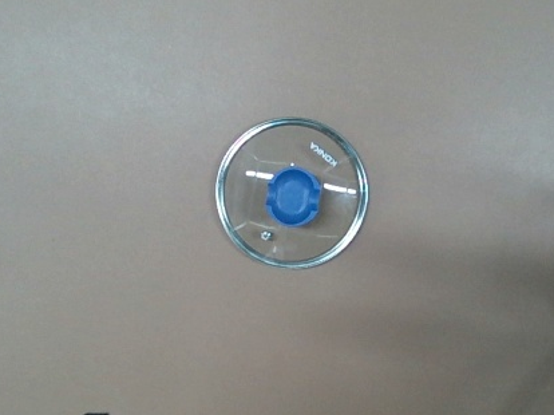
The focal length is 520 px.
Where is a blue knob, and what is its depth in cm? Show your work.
Position in the image: (295, 189)
Opposite edges: (289, 225), (298, 168)
Span in the image = √((298 - 289)² + (225 - 168)²) = 58 px
Real span ≈ 6.0 cm
Distance from the camera = focal length × real span / span in the image = 520 × 6.0 / 58 = 53.8 cm
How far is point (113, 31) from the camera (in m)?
0.560
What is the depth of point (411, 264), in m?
0.613
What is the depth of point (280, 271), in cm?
61.0
